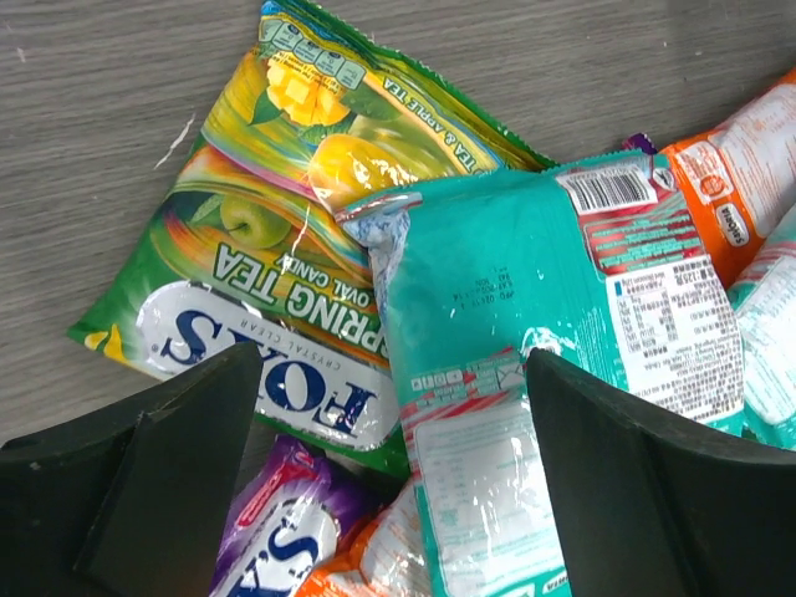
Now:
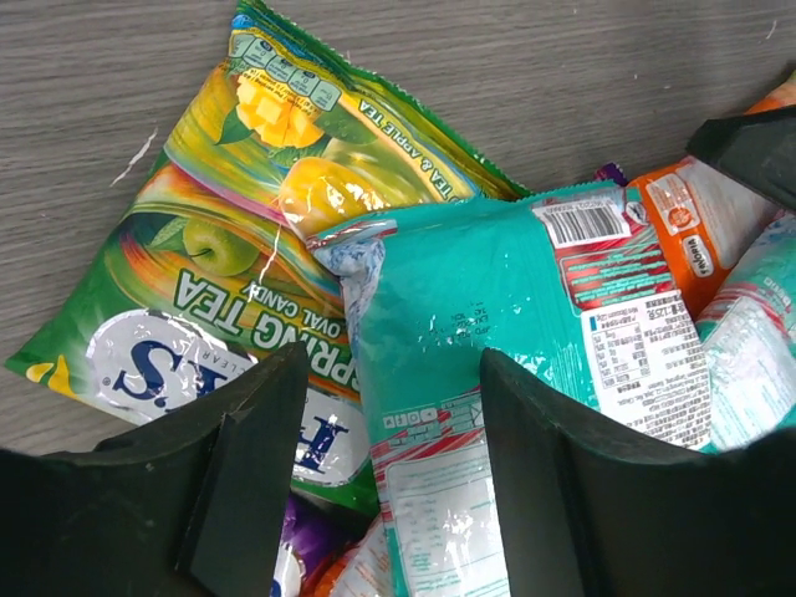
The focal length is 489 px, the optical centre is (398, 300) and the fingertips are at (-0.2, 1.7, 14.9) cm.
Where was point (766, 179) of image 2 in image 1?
out of view
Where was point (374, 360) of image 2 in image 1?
[401, 326]
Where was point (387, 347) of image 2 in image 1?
[414, 313]
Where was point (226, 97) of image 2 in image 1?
[257, 80]
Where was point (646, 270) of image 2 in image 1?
[673, 235]
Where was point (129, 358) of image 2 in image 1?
[175, 327]
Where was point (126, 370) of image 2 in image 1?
[171, 337]
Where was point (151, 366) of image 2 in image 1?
[194, 334]
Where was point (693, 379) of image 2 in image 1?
[723, 345]
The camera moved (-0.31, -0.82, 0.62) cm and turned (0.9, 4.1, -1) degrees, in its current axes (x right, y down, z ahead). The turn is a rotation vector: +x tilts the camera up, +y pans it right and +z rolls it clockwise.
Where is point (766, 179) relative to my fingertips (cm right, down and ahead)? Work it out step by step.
Match in image 1: out of view, so can't triangulate
Depth by eye: about 14.8 cm
Right of the camera: about 11.3 cm
Down from the camera: about -3.7 cm
Offset = (right, down, depth) - fingertips = (11.3, -3.7, 14.8) - (-0.2, 1.7, 14.9) = (11.5, -5.4, -0.1) cm
If I closed now, would that point be between the fingertips? no
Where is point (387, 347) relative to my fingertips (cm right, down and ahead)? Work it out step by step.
Match in image 1: (414, 313)
Lens distortion: small
With the camera's turn undone = (414, 313) rotated by (-0.9, -4.1, 1) degrees = (379, 321)
Parallax in y = 321 - 347 = -26 px
Pixels from centre = 321 - 300 = 21 px
Depth = (focal length * move down - pixels from centre * move ahead) / parallax = (489 * (-0.82) - 21 * 0.62) / (-26) = (-400.98 - 13.02) / (-26) = -414 / (-26) = 15.9 cm
Right of the camera = (x - centre x) * depth / focal length = (387 - 398) * 15.9 / 489 = -0.4 cm
Down from the camera = (y - centre y) * depth / focal length = (347 - 300) * 15.9 / 489 = 1.5 cm
Offset = (right, down, depth) - fingertips = (-0.4, 1.5, 15.9) - (-0.2, 1.7, 14.9) = (-0.2, -0.2, 1.0) cm
If I closed now, would that point be between the fingertips? maybe
